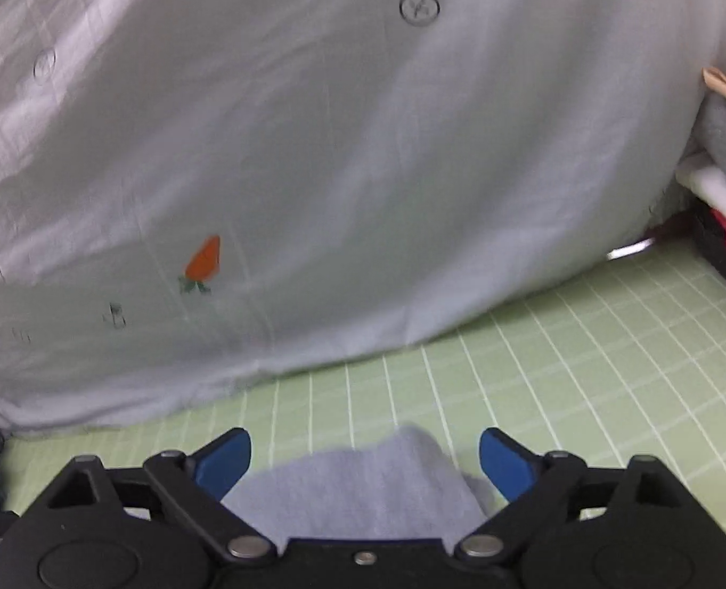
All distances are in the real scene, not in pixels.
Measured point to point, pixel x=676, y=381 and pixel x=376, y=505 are 10.3 in apart.
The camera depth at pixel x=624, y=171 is 10.4 in.
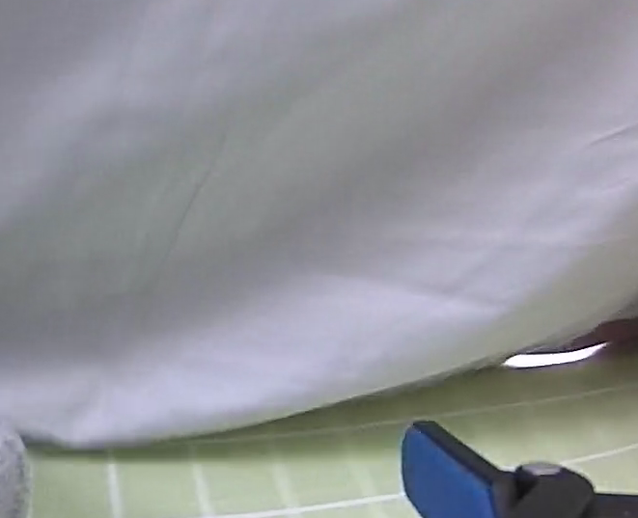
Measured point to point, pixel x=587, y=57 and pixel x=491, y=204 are 2.9 in apart.
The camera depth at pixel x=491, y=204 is 11.5 in.
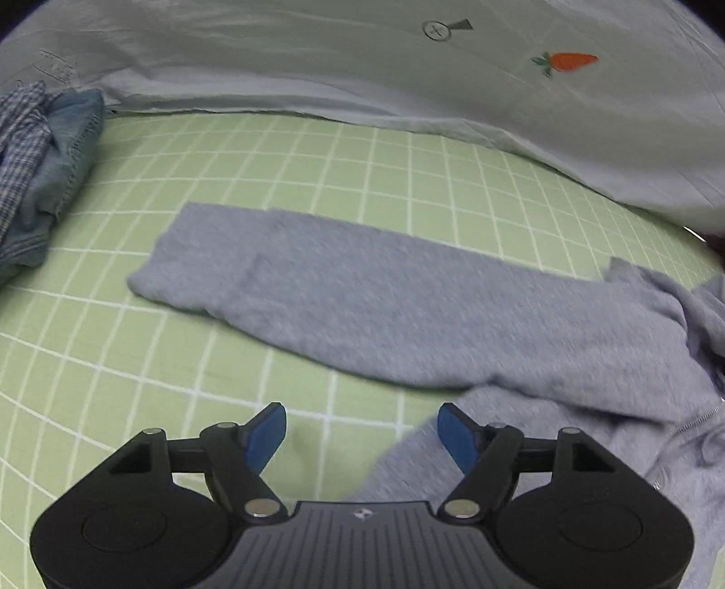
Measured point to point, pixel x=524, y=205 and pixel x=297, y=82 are 11.7 in apart.
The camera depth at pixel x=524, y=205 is 11.5 in.
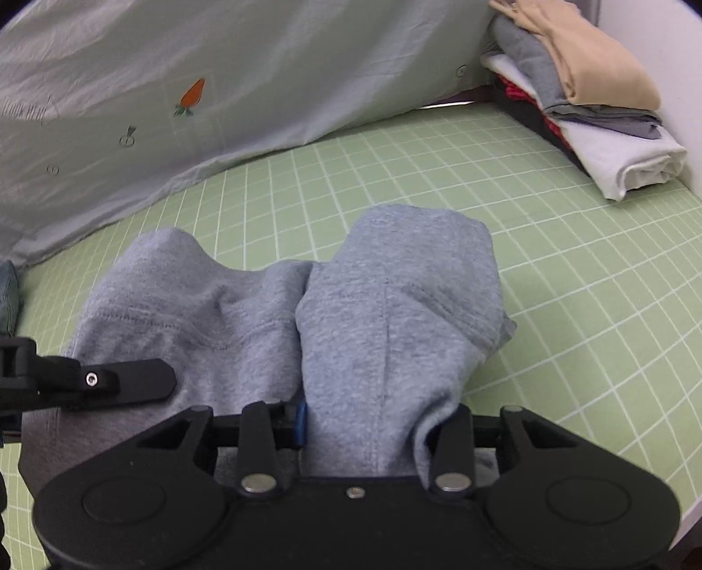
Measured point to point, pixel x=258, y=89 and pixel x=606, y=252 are 20.2 in apart.
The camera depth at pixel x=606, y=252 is 10.5 in.
